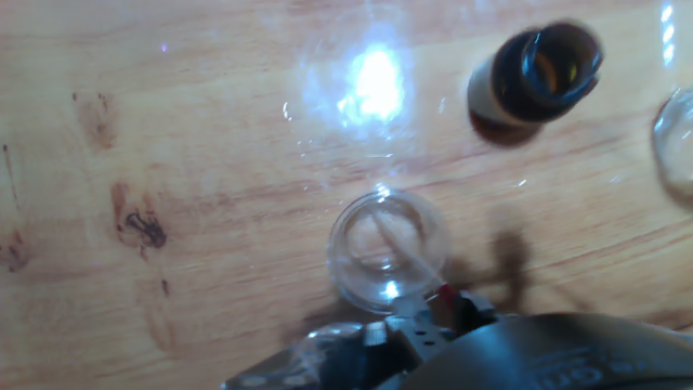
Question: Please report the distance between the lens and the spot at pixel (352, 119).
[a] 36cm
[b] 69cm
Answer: a

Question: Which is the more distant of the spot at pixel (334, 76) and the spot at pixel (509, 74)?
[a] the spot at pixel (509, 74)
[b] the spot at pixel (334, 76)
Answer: b

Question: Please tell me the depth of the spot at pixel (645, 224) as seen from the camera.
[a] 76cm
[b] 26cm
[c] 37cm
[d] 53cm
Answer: c

